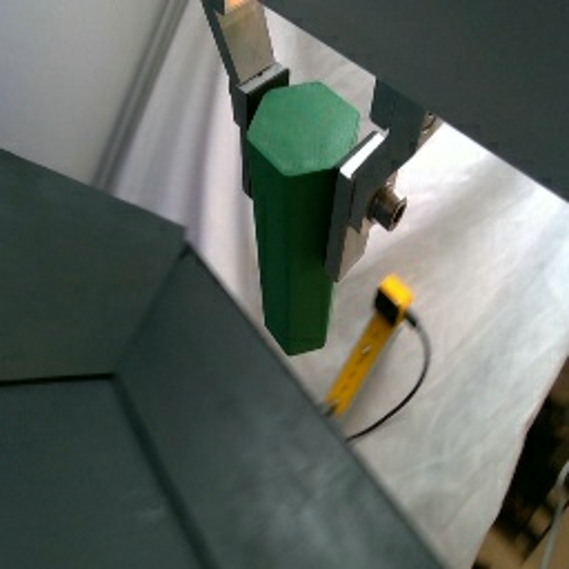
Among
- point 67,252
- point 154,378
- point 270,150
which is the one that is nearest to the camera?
point 270,150

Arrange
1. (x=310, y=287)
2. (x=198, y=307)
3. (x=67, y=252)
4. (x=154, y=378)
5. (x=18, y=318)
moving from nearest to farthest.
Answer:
(x=310, y=287)
(x=18, y=318)
(x=67, y=252)
(x=154, y=378)
(x=198, y=307)

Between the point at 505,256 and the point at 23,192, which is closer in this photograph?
the point at 23,192

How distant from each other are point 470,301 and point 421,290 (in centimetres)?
7.1

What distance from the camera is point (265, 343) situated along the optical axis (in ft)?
1.798

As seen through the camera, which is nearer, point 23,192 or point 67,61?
point 23,192

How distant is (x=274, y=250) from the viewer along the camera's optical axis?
0.497 feet

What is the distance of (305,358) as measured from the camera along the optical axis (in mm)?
616

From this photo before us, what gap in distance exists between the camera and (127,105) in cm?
88.4

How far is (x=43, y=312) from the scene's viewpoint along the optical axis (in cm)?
43.4

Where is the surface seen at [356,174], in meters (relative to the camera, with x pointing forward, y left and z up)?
(0.114, -0.026, 0.028)

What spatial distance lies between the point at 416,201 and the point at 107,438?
0.523 meters

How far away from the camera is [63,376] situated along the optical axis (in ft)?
1.489

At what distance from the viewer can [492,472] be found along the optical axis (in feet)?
1.295

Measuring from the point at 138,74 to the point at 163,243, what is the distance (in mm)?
460

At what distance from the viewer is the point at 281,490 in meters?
0.438

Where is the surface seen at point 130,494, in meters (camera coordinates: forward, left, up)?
(0.404, 0.173, -0.182)

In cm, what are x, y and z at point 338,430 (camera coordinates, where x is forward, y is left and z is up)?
(48.4, -8.5, -15.0)

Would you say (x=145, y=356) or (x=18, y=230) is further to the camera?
(x=145, y=356)

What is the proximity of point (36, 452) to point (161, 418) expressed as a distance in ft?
0.480

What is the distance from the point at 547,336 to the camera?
15.97 inches

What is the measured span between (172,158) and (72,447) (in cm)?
57.6

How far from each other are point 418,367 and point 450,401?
0.267 feet
